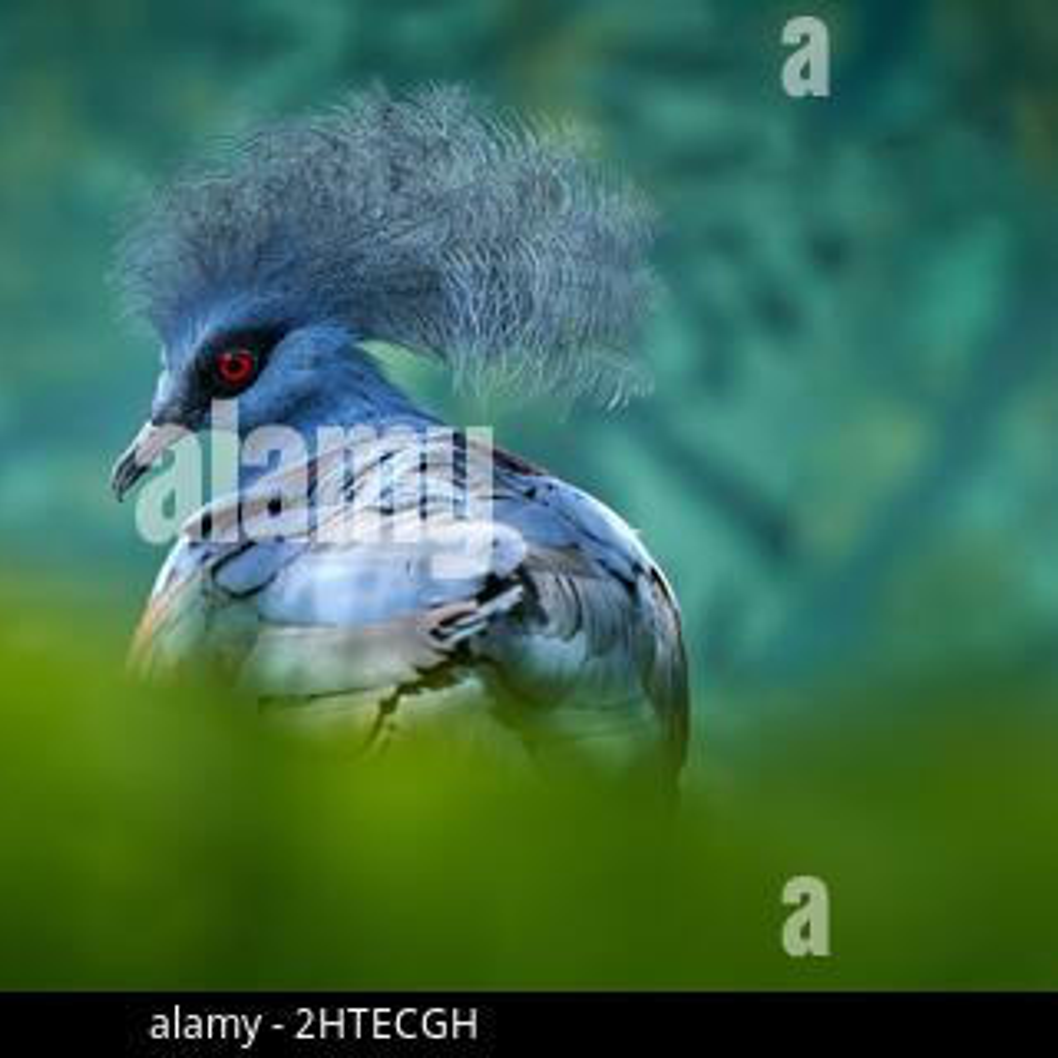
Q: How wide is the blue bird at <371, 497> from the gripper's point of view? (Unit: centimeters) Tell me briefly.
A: Close to 17.7 cm.
